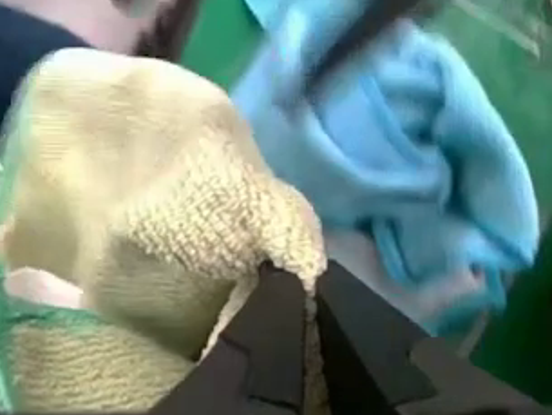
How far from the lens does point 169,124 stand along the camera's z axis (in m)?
0.13

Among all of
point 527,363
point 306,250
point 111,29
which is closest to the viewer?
point 306,250

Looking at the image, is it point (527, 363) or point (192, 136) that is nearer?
point (192, 136)

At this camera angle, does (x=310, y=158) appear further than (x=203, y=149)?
Yes

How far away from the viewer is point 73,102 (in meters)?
0.14

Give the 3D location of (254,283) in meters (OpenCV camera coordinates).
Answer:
(-0.004, 0.014, 0.109)

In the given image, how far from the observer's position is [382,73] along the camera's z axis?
224 millimetres

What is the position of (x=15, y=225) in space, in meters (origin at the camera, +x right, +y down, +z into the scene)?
(-0.062, 0.004, 0.135)

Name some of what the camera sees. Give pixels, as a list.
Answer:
- pale green microfiber towel [140,200]

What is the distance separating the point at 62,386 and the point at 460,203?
0.17m

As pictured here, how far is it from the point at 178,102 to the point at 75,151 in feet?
0.09

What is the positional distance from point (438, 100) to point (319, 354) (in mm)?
156

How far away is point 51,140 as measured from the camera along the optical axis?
0.445 ft

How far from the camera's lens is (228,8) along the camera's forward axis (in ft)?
1.35

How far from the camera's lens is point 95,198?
13.3 cm

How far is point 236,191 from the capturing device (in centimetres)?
11.2

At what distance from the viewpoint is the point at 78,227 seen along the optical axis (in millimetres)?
134

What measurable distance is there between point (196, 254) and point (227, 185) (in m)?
0.01
